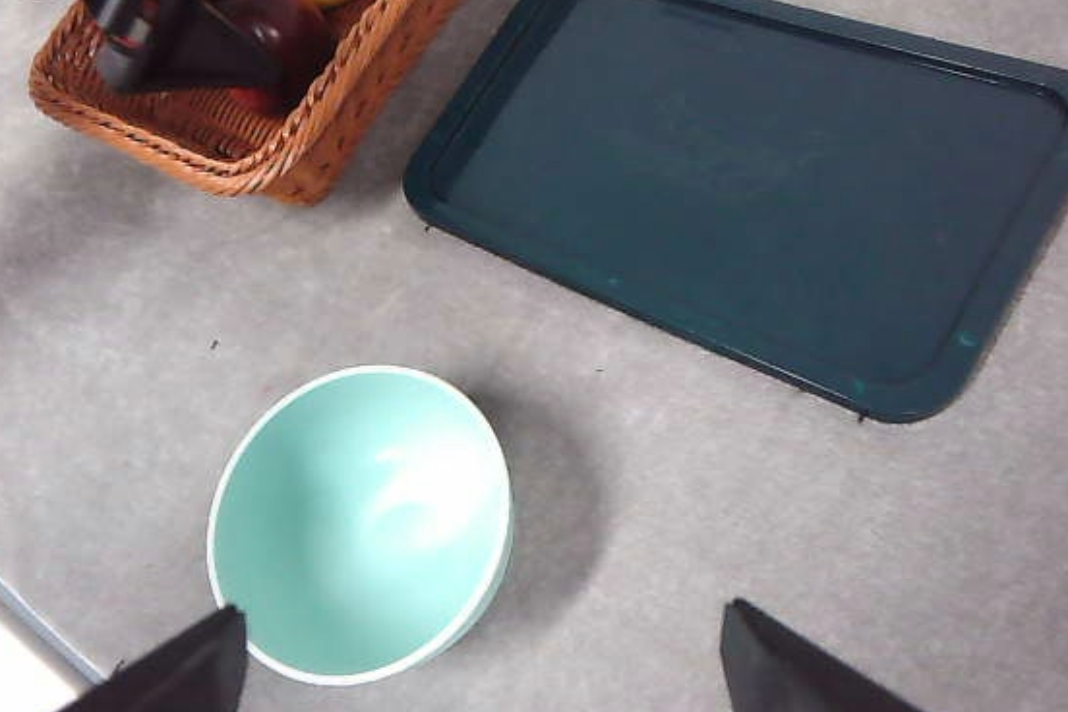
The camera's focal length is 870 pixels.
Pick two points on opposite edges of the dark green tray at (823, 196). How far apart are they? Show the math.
Real size ≈ 26.7 cm
Opposite edges: (494, 41), (1026, 268)
Apparent size = √((1026 - 494)² + (268 - 41)²) = 578 px
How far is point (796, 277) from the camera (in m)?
0.355
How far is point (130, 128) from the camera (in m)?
0.421
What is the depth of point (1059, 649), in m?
0.286
